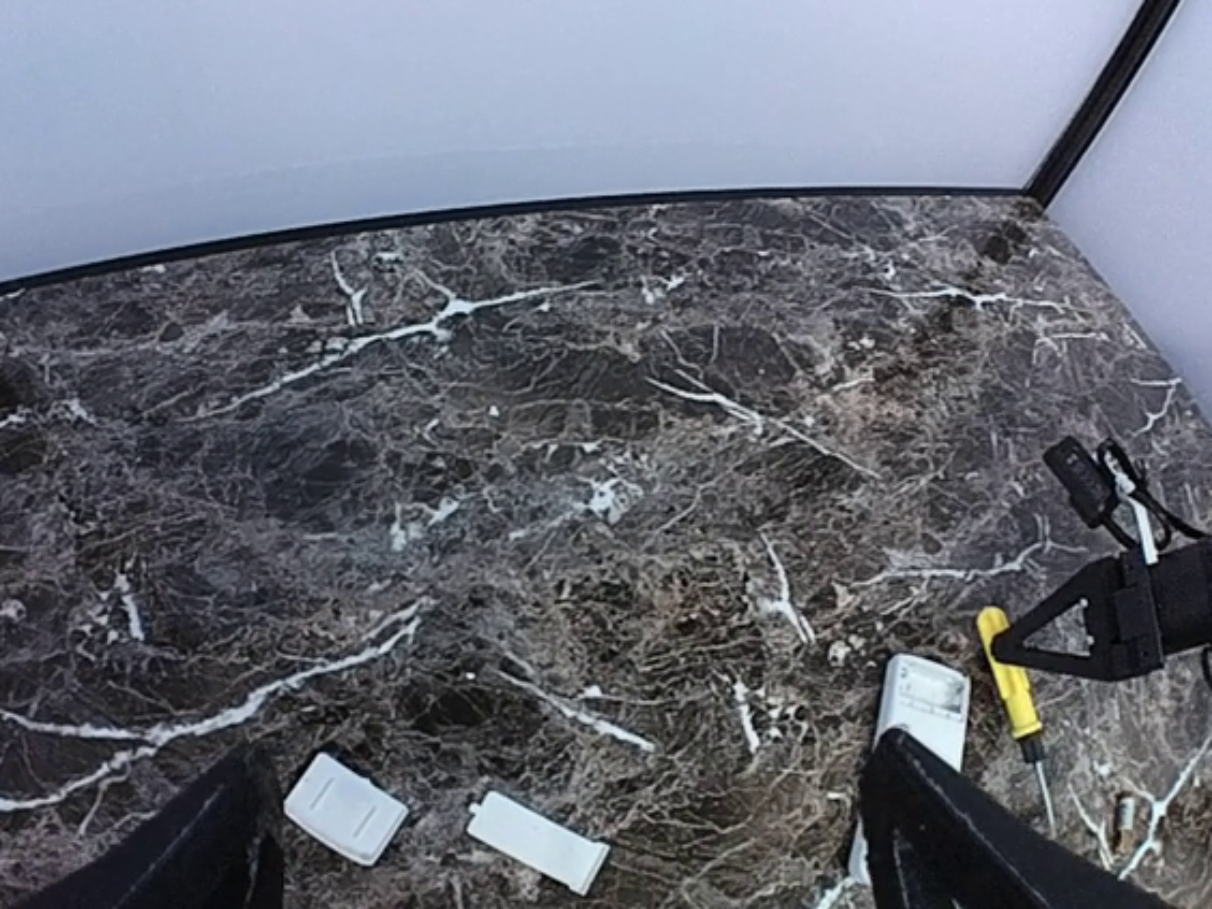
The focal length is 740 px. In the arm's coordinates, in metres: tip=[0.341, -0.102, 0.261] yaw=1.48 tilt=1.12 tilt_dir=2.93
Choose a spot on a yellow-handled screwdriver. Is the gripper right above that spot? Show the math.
Yellow-handled screwdriver: at (1013, 682)
Spot straight below the gripper: (447, 865)
Gap right in the image ≈ 0.312 m
Gap up in the image ≈ 0.073 m
Image right, in the arm's axes = (cos(yaw), sin(yaw)) = (cos(1.48), sin(1.48)) = (0.091, 0.996)
Image up, in the arm's axes = (-sin(yaw), cos(yaw)) = (-0.996, 0.091)
Move = gap right · image right + gap up · image up = 0.312 · (0.091, 0.996) + 0.073 · (-0.996, 0.091) = (-0.044, 0.317) m
New position = tip + move = (0.341, -0.102) + (-0.044, 0.317) = (0.297, 0.215) m
Distance to move = √((-0.044)² + 0.317²) = 0.320 m
Lined up (within 0.02 m)? 0.320 ≥ 0.02, so no
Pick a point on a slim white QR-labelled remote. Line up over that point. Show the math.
Slim white QR-labelled remote: at (927, 693)
Spot straight below the gripper: (447, 865)
Gap right in the image ≈ 0.256 m
Gap up in the image ≈ 0.077 m
Image right, in the arm's axes = (cos(yaw), sin(yaw)) = (cos(1.48), sin(1.48)) = (0.091, 0.996)
Image up, in the arm's axes = (-sin(yaw), cos(yaw)) = (-0.996, 0.091)
Move = gap right · image right + gap up · image up = 0.256 · (0.091, 0.996) + 0.077 · (-0.996, 0.091) = (-0.053, 0.262) m
New position = tip + move = (0.341, -0.102) + (-0.053, 0.262) = (0.288, 0.160) m
Distance to move = √((-0.053)² + 0.262²) = 0.267 m
Lined up to begin with (within 0.02 m)? 0.267 ≥ 0.02, so no
